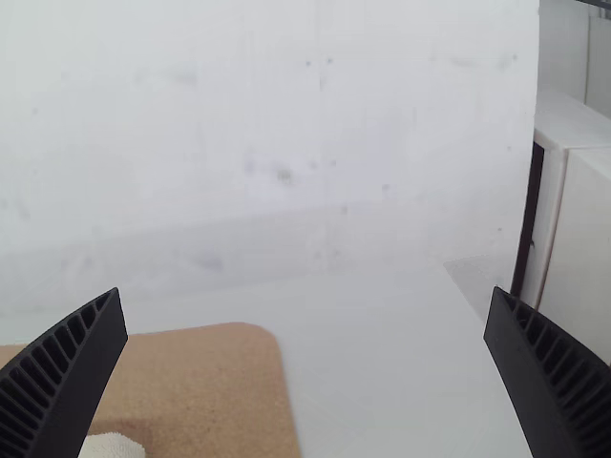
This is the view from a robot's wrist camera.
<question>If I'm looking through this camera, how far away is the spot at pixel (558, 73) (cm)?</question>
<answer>159.6 cm, roughly.</answer>
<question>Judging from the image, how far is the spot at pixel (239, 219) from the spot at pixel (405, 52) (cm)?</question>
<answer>Estimated: 34.8 cm.</answer>
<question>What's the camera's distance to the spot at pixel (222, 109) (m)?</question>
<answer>Its depth is about 0.693 m.</answer>
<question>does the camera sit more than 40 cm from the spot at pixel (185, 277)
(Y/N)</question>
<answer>Y</answer>
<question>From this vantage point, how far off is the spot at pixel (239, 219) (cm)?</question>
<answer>Close to 78.4 cm.</answer>
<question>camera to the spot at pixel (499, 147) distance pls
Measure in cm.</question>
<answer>Maybe 78.8 cm.</answer>
